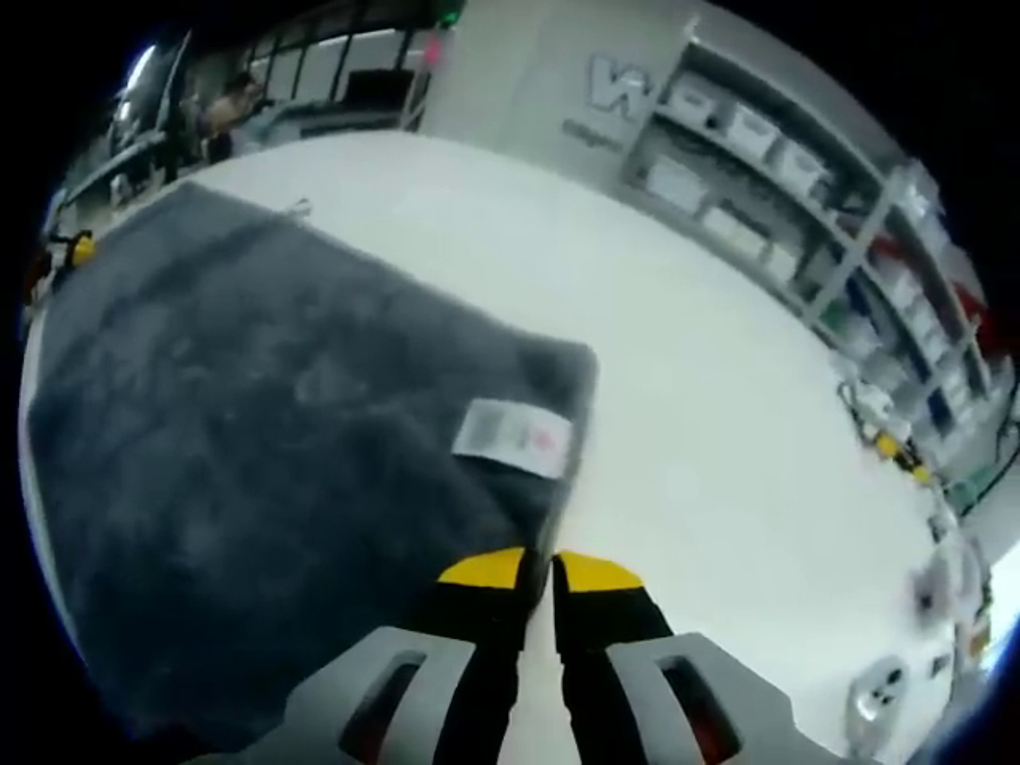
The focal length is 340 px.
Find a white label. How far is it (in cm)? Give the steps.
Pixel: (521, 437)
Opposite edges: (464, 422), (567, 449)
Apparent span = sqrt((567 - 464)**2 + (449 - 422)**2) = 106 px
Real span ~ 4.9 cm
Depth = focal length * real span / apparent span = 340 * 4.9 / 106 = 15.7 cm
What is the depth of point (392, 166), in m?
0.447
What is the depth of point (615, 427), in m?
0.197
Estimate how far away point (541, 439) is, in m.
0.153
